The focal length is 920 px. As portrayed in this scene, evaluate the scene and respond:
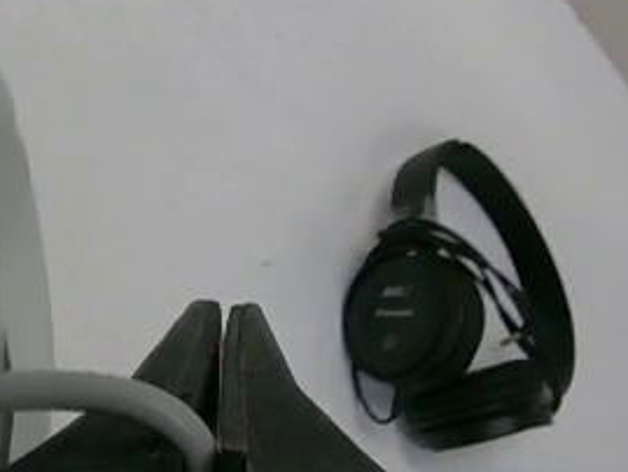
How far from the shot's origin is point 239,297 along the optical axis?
1.406ft

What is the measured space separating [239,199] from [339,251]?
6.6 centimetres

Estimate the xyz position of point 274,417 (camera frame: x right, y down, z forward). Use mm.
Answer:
(-4, 19, 95)

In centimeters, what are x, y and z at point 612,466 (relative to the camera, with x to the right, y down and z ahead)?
(18.8, 14.5, 59.4)

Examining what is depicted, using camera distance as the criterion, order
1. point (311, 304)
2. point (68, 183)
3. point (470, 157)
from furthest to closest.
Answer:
point (470, 157) > point (311, 304) > point (68, 183)

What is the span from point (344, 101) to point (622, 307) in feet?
0.875

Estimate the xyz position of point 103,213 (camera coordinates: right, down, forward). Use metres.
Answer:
(-0.091, -0.010, 0.391)

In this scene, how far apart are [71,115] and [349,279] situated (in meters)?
0.168

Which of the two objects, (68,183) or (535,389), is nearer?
(68,183)

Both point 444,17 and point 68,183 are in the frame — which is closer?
point 68,183

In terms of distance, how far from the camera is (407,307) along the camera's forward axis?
1.439 feet

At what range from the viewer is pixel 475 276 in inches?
17.66

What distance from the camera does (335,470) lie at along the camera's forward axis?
3.19 inches

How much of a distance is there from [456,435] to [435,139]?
18.3 centimetres

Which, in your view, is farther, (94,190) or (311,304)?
(311,304)

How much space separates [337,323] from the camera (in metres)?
0.466

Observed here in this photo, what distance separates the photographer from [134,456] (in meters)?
0.083

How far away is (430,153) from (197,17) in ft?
0.466

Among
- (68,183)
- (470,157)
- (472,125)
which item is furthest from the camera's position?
(472,125)

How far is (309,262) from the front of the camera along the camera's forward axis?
1.515ft

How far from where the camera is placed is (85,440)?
3.44 inches

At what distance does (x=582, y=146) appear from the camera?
0.648 metres
